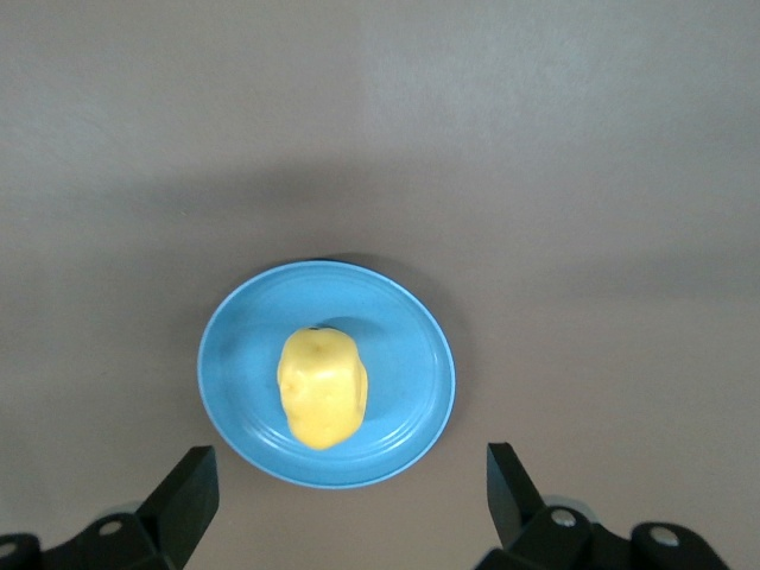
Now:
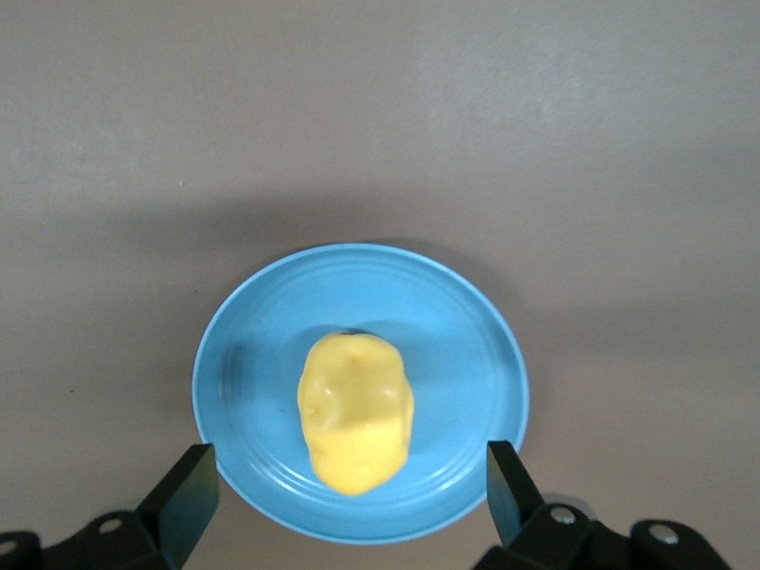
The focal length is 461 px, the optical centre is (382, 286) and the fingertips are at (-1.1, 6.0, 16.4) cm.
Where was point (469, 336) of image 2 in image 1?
[412, 329]
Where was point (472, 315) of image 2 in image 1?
[412, 314]
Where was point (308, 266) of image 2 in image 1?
[284, 276]
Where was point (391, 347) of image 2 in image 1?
[348, 338]
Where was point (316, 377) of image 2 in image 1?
[290, 362]
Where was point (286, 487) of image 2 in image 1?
[272, 445]
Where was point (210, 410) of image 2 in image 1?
[212, 388]
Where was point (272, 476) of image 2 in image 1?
[261, 437]
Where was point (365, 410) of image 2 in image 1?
[327, 386]
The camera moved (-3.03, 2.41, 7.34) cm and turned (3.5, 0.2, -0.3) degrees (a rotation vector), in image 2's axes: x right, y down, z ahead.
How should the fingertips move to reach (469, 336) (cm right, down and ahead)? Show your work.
In image 1: (412, 329)
Lens distortion: small
Corrected for the turn = (412, 329) rotated by (-3.5, -0.2, 0.3) degrees = (410, 358)
Disparity in x = 410 - 469 = -59 px
Pixels from centre = 410 - 382 = 28 px
Depth = (focal length · move right - pixels from centre · move ahead) / disparity = (461 · (-3.03) - 28 · 7.34) / (-59) = (-1396.83 - 205.52) / (-59) = -1602.35 / (-59) = 27.2 cm
Right of the camera = (x - centre x) · depth / focal length = (469 - 382) · 27.2 / 461 = 5.1 cm
Down from the camera = (y - centre y) · depth / focal length = (336 - 286) · 27.2 / 461 = 3.0 cm
From the fingertips = (right, down, depth) - fingertips = (5.1, 3.0, 27.2) - (-1.1, 6.0, 16.4) = (6.2, -3.0, 10.8) cm
Would the fingertips close on that exact spot? no
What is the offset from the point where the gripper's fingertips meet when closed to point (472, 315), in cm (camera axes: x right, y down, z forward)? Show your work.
In image 1: (412, 314)
Lens distortion: small
Corrected for the turn = (412, 314) rotated by (-3.5, -0.2, 0.3) degrees = (410, 343)
Disparity in x = 410 - 472 = -62 px
Pixels from centre = 410 - 382 = 28 px
Depth = (focal length · move right - pixels from centre · move ahead) / disparity = (461 · (-3.03) - 28 · 7.34) / (-62) = (-1396.83 - 205.52) / (-62) = -1602.35 / (-62) = 25.8 cm
Right of the camera = (x - centre x) · depth / focal length = (472 - 382) · 25.8 / 461 = 5.0 cm
Down from the camera = (y - centre y) · depth / focal length = (315 - 286) · 25.8 / 461 = 1.6 cm
From the fingertips = (right, down, depth) - fingertips = (5.0, 1.6, 25.8) - (-1.1, 6.0, 16.4) = (6.1, -4.4, 9.4) cm
Would the fingertips close on that exact spot? no
